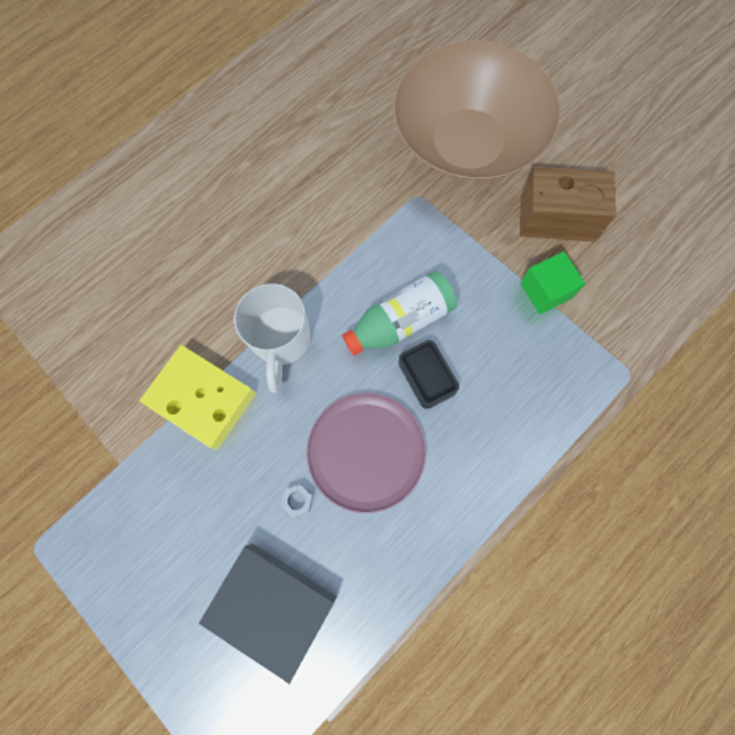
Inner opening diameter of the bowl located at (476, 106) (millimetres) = 213
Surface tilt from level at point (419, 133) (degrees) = 42
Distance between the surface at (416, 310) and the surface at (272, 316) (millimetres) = 187
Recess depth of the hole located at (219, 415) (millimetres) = 21
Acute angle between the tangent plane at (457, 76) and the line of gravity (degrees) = 46
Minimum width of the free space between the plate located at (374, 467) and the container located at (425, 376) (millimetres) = 17
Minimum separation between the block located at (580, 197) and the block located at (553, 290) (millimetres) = 44
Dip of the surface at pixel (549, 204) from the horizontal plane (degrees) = 2
